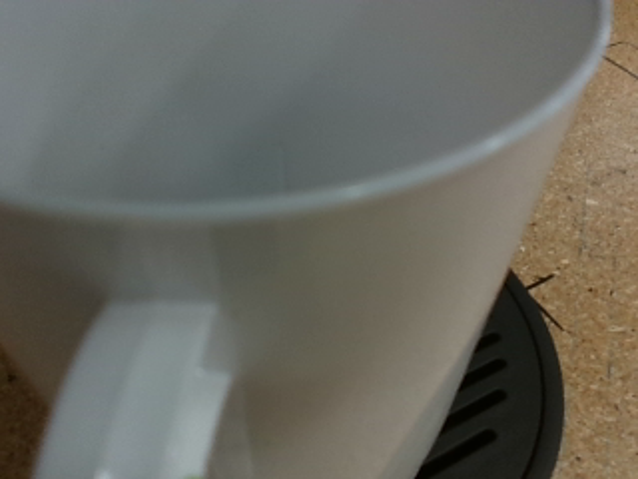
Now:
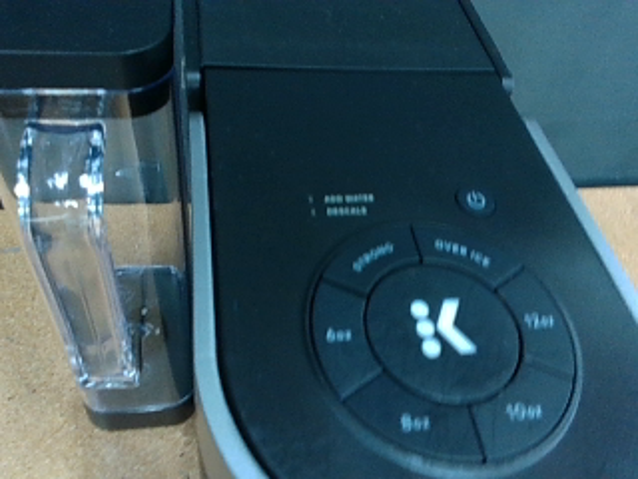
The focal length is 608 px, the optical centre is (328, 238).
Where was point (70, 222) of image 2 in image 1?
out of view
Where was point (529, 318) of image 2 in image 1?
out of view
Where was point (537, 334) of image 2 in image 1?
out of view
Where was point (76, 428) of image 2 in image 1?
out of view
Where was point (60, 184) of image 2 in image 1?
out of view
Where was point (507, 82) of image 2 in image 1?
out of view
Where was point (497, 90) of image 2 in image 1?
out of view
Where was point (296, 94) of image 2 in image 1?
out of view
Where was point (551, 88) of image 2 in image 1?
out of view
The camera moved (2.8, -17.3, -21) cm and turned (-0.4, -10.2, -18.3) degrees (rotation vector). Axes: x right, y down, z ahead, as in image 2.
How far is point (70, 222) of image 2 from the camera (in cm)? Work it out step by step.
In image 1: out of view, so can't triangulate
Depth: about 21.1 cm
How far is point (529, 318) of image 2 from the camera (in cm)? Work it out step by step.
In image 1: out of view, so can't triangulate
Depth: about 15.6 cm
